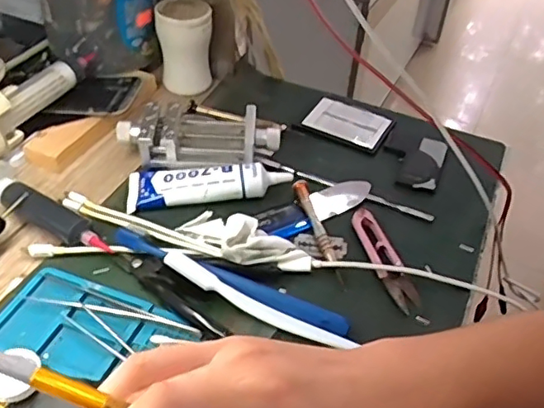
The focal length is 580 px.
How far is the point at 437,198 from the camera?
1.669 feet

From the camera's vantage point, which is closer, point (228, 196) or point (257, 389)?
point (257, 389)

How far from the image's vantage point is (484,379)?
300 millimetres

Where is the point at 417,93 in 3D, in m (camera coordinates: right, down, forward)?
(0.679, -0.511, 2.666)

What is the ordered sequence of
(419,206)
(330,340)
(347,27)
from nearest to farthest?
(330,340), (419,206), (347,27)

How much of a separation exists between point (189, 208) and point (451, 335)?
0.812 feet

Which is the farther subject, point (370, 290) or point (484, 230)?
point (484, 230)

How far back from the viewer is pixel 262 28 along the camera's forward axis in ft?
1.881

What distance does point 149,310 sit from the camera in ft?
1.319

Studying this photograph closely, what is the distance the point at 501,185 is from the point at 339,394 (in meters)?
0.349

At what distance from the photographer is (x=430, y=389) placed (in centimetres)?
28.1

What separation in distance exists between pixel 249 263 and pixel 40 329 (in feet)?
0.485

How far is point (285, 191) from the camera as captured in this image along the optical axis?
0.503 meters

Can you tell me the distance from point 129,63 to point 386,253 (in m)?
0.338

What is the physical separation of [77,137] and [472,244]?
0.361 metres

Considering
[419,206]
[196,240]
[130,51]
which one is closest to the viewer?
[196,240]

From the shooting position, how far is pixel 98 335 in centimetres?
38.5

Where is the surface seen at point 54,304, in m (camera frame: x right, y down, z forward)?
(-0.148, 0.069, 0.401)

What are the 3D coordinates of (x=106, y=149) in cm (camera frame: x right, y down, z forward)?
(-14.9, -4.9, 53.8)

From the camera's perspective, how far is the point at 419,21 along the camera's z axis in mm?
2370

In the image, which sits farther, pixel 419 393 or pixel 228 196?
pixel 228 196

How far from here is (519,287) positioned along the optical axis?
0.538 metres

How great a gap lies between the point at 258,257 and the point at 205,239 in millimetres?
50
